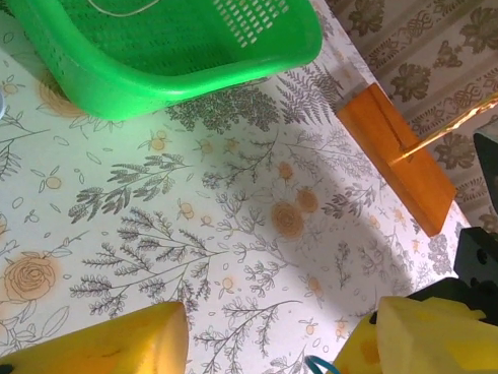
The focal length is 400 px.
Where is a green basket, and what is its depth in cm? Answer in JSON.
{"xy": [234, 20], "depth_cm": 43.2}
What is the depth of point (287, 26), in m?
0.402
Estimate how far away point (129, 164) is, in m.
0.310
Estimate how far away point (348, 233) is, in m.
0.436
